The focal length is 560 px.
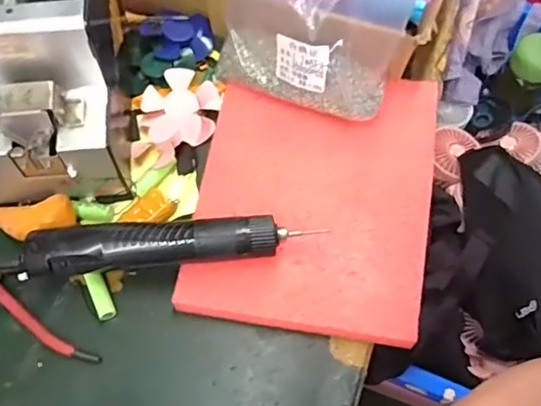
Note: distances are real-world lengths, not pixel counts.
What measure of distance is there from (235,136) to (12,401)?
0.932 feet

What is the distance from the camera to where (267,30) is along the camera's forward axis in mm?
534

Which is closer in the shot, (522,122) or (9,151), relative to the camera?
(9,151)

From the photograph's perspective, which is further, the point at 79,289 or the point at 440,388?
the point at 440,388

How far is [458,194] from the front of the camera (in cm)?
74.7

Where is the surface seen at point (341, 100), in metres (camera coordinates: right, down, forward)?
(0.063, -0.090, 0.514)

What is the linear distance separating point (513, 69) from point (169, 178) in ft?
1.904

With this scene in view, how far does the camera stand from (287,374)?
427 millimetres

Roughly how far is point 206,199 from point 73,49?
154 mm

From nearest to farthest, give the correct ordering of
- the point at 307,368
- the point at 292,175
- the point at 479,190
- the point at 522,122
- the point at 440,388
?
the point at 307,368 → the point at 292,175 → the point at 440,388 → the point at 479,190 → the point at 522,122

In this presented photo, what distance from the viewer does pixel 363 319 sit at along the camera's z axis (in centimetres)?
43.7

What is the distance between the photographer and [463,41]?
0.806 m

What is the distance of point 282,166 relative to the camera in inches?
19.19

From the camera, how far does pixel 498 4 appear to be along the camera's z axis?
0.822 meters

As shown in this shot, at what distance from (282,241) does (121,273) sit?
0.140m

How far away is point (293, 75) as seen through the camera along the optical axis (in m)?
0.501

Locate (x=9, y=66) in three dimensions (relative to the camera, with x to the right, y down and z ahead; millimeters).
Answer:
(-199, -102, 432)

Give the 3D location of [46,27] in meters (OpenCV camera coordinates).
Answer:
(-0.157, -0.121, 0.403)

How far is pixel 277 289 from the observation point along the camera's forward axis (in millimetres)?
443

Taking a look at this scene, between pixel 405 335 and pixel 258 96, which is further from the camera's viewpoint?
pixel 258 96

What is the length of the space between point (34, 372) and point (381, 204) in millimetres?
306

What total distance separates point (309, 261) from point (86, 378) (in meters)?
0.198

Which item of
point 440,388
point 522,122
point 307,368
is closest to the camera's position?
point 307,368
